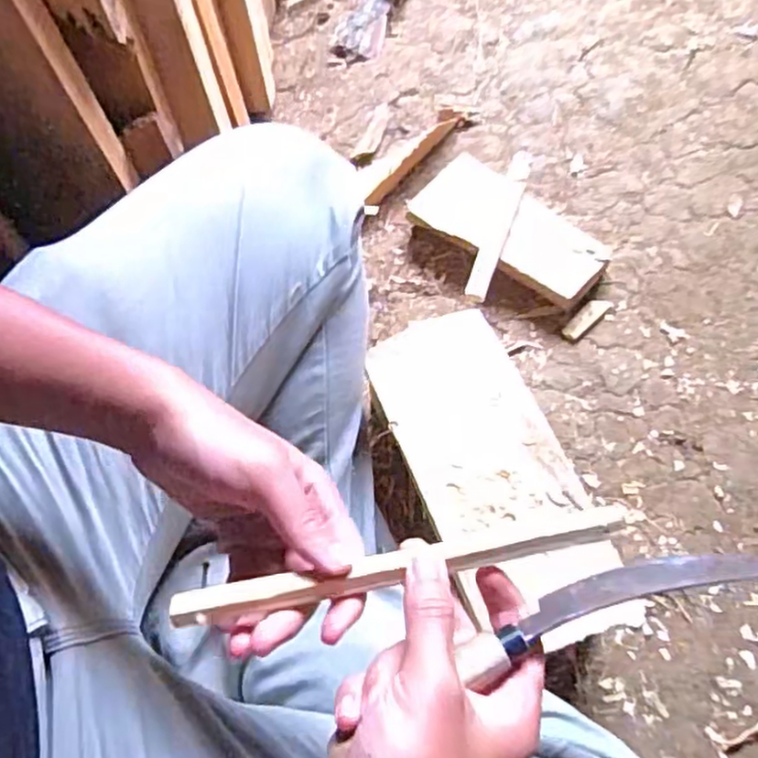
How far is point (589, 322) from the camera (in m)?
0.720
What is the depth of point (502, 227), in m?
0.709
